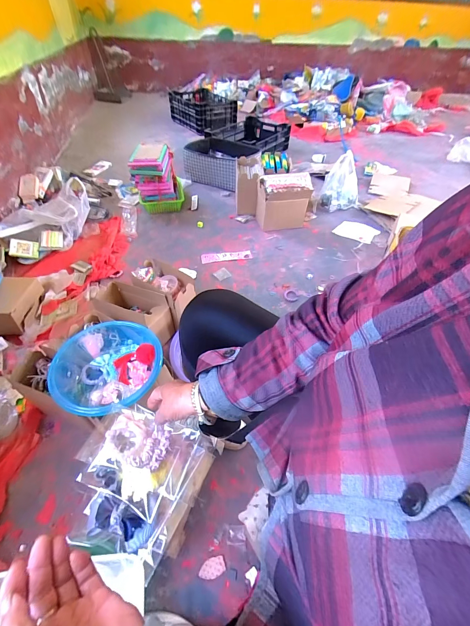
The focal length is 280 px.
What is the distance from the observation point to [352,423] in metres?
0.207

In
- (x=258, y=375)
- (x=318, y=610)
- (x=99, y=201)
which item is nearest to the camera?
(x=318, y=610)

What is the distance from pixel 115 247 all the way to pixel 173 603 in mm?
1269

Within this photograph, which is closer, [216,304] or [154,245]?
[216,304]

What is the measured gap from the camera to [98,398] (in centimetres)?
59.6

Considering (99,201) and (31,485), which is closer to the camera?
(31,485)

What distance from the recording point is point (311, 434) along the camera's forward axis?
9.56 inches

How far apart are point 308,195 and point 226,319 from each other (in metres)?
1.176

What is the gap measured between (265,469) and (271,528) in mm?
58

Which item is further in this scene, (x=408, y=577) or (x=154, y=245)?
(x=154, y=245)

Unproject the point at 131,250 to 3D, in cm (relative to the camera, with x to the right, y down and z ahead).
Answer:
(-50.1, -30.5, 135.9)

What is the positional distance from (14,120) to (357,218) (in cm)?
207.5

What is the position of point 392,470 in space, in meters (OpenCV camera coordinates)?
(0.096, 0.096, 0.171)

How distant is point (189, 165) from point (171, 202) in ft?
1.627

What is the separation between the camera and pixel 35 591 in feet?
0.754

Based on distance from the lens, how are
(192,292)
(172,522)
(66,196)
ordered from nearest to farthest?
1. (172,522)
2. (192,292)
3. (66,196)

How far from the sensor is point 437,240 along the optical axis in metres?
0.203

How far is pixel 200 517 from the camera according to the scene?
62.3 centimetres

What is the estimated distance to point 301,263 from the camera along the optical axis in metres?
1.315

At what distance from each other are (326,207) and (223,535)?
1639 mm

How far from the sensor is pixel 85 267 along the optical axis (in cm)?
124.8

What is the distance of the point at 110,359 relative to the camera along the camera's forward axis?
67.4 centimetres

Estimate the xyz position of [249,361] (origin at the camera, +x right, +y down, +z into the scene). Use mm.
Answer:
(19, 64, 369)
